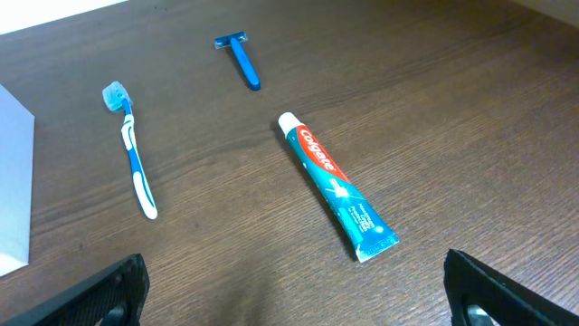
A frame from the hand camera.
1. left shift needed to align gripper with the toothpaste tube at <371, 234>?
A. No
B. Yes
A
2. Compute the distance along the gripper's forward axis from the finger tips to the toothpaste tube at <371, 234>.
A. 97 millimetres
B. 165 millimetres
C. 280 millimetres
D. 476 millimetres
A
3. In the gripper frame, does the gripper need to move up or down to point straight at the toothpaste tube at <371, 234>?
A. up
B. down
B
